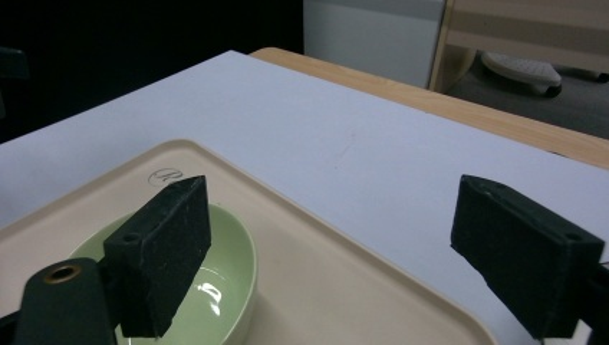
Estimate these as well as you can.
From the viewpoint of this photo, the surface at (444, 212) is 0.275 m away.
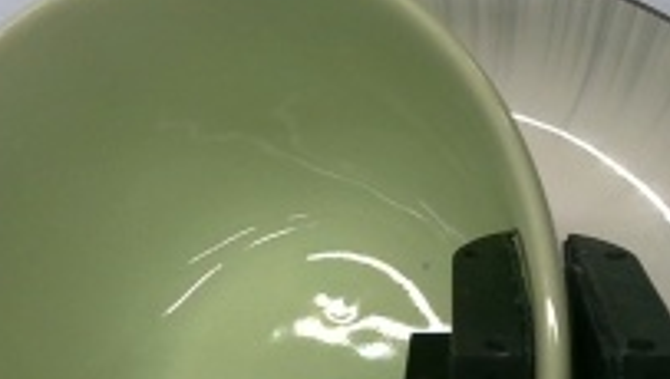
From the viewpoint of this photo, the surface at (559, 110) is 0.154 m away.
